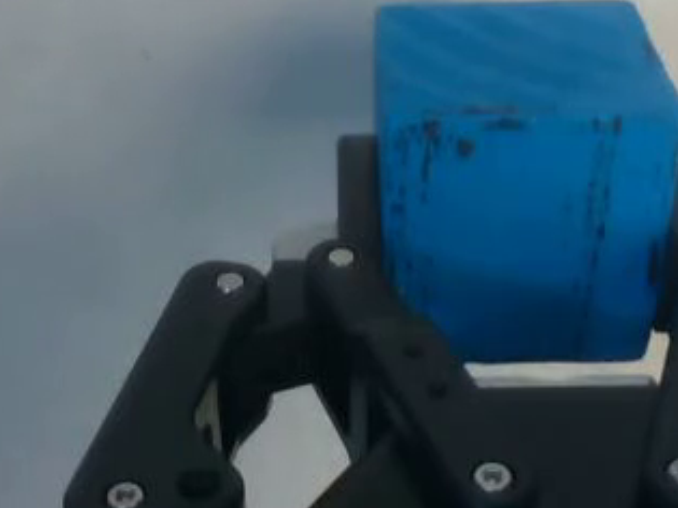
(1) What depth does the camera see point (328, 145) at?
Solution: Somewhere near 32.1 cm.
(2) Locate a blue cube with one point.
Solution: (528, 181)
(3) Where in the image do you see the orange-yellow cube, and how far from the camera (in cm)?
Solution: The camera can't see the orange-yellow cube from here.
